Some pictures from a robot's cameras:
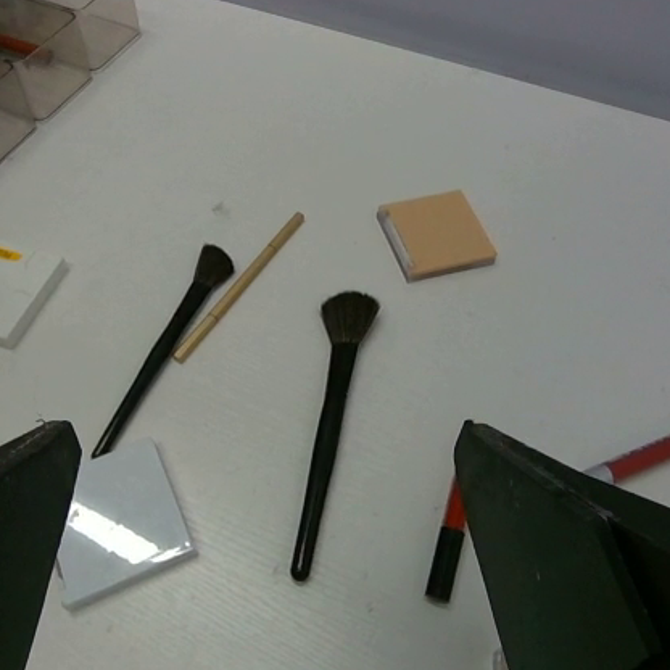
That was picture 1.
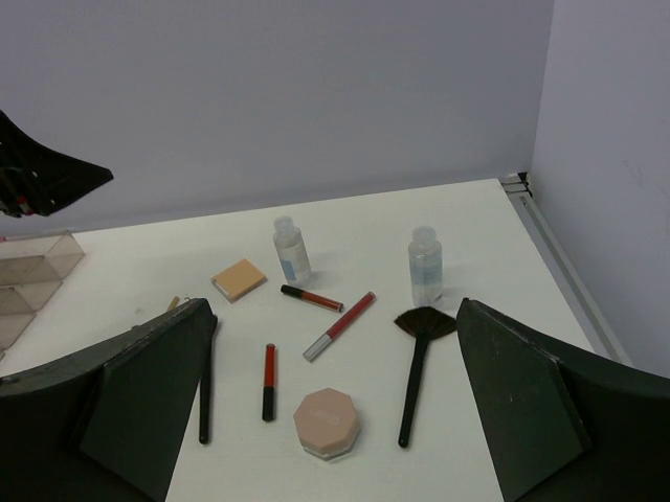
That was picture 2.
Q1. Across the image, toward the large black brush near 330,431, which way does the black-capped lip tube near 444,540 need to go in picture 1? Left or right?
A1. left

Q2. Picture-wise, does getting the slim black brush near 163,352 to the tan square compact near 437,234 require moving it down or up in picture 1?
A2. up

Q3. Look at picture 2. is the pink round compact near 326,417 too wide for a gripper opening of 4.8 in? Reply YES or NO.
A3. NO

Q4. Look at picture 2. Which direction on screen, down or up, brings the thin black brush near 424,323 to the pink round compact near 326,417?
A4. down

